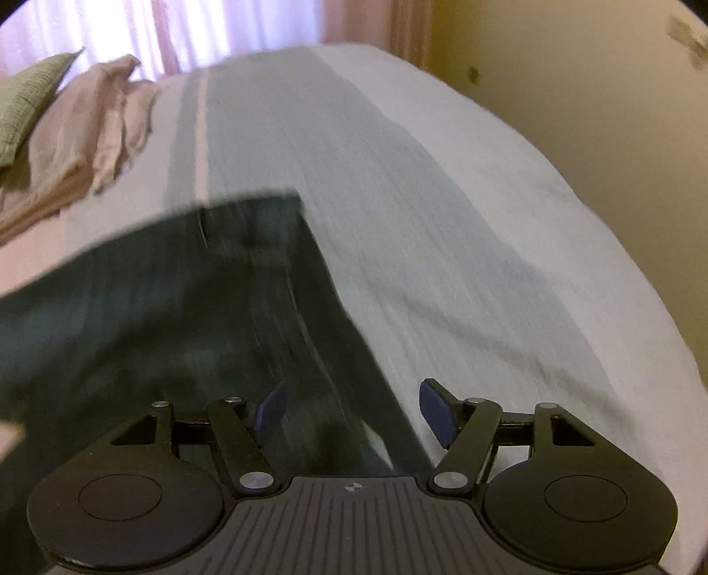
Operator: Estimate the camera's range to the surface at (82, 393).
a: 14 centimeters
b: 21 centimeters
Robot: b: 21 centimeters
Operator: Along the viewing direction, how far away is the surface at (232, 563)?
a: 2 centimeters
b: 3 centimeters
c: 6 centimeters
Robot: b: 3 centimeters
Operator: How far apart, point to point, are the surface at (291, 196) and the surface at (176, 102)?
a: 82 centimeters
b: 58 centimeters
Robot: b: 58 centimeters
